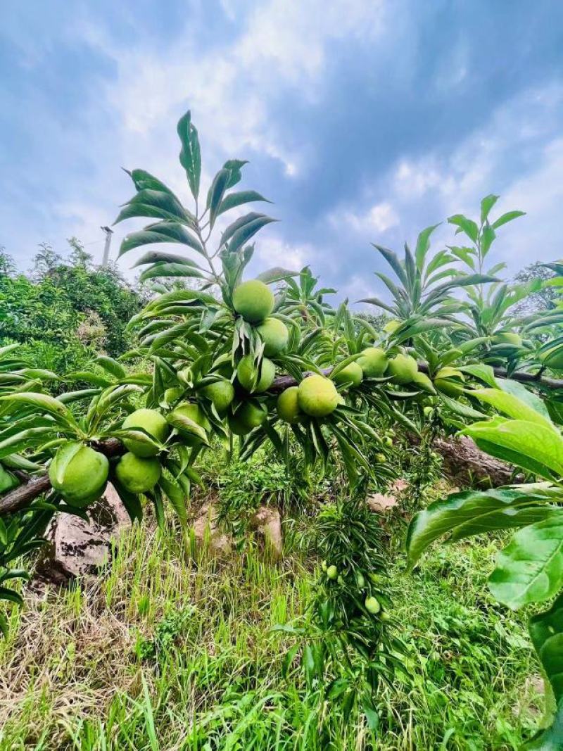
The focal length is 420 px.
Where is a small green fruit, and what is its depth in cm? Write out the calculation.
Pixel: (79, 473)
Edges: (67, 442), (90, 502)
Apparent size = √((90 − 67)² + (502 − 442)²) = 64 px
Actual size ≈ 5.0 cm
Distance from the camera = focal length × actual size / apparent size = 420 × 5.0 / 64 = 32.8 cm
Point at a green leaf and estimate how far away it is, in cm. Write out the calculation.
Pixel: (190, 153)
Edges: (186, 112), (195, 200)
Apparent size = √((195 − 186)² + (200 − 112)²) = 88 px
Actual size ≈ 8.5 cm
Distance from the camera = focal length × actual size / apparent size = 420 × 8.5 / 88 = 40.6 cm
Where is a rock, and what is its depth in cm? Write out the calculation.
Pixel: (83, 540)
Edges: (40, 581), (121, 502)
Apparent size = √((121 − 40)² + (581 − 502)²) = 113 px
Actual size ≈ 34.4 cm
Distance from the camera = focal length × actual size / apparent size = 420 × 34.4 / 113 = 127.9 cm
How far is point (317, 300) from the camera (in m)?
0.624
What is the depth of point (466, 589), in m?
1.250
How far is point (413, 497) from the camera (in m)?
0.745
